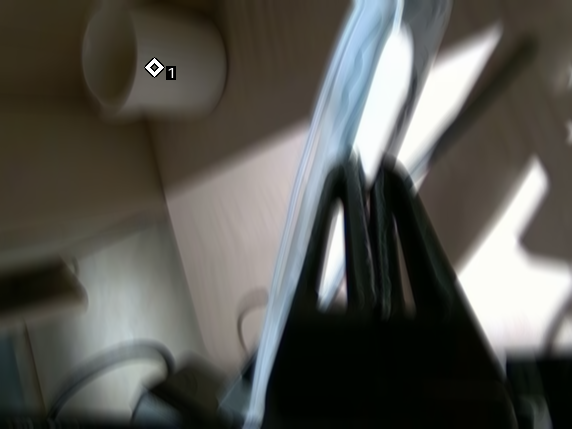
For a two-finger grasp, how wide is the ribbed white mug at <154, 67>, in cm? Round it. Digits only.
9

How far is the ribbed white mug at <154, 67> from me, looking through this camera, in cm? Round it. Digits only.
39

